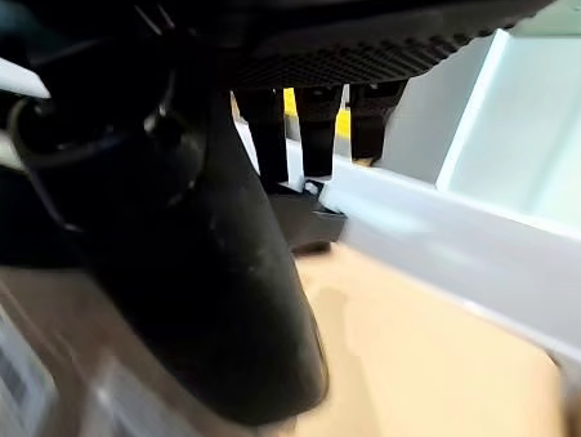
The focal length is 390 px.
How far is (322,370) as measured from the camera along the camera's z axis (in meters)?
0.099

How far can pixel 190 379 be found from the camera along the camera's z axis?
0.257 ft

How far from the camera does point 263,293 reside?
0.073 m

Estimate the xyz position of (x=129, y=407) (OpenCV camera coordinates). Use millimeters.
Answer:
(-49, 57, 115)

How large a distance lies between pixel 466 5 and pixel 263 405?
0.265 feet

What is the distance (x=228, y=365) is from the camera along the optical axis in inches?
2.95

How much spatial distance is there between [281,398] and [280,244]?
35 millimetres

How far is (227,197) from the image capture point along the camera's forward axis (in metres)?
0.065

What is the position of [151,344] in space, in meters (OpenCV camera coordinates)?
(-0.027, 0.024, 0.073)

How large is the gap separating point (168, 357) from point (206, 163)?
40mm

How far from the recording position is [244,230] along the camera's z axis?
68 mm

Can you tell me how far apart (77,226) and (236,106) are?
0.110 m

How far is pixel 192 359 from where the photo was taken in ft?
0.238

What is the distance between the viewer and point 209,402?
8.4cm

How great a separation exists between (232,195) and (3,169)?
3.29 inches

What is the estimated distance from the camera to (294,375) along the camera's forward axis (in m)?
0.087

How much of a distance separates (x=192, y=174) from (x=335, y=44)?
1.11 inches

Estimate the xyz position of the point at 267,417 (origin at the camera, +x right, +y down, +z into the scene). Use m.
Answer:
(-0.005, 0.044, 0.086)
